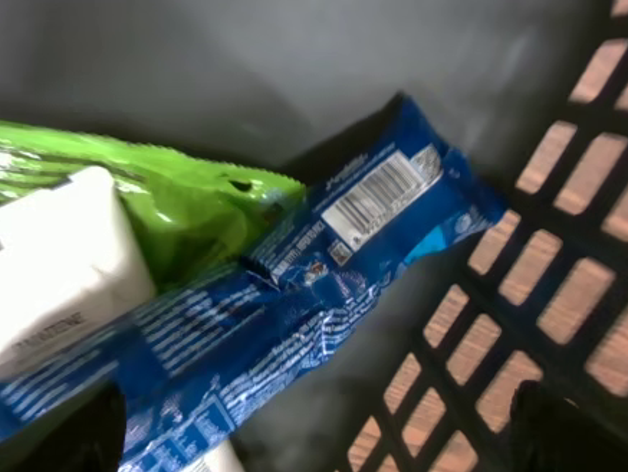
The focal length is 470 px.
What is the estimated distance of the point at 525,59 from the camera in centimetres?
17.9

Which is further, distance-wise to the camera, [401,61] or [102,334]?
[401,61]

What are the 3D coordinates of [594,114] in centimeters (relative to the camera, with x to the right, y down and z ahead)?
(9.5, -4.1, 15.9)

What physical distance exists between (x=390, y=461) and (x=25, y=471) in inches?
6.34

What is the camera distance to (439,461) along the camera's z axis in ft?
0.56

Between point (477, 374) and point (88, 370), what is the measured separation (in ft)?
0.43

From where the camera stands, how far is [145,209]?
0.16 m

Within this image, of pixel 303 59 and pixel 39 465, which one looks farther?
pixel 303 59

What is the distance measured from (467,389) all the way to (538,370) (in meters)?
0.03

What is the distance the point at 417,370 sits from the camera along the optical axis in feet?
0.65

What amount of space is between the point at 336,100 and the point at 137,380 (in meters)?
0.12

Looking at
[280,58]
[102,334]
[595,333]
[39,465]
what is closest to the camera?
[39,465]

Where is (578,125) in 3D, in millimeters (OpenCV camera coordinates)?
(93, -39, 163)

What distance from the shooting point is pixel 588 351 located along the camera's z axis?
5.20 inches

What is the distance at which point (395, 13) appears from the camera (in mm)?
173

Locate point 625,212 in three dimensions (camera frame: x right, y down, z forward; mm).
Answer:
(91, -7, 136)

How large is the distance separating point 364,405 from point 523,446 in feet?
0.49

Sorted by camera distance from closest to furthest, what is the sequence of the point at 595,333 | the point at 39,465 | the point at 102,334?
the point at 39,465, the point at 595,333, the point at 102,334

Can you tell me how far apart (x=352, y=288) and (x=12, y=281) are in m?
0.11

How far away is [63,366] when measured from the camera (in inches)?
5.79

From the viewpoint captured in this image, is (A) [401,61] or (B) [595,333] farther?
(A) [401,61]

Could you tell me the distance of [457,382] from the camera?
17.5 centimetres

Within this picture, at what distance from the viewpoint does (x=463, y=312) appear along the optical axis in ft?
0.60
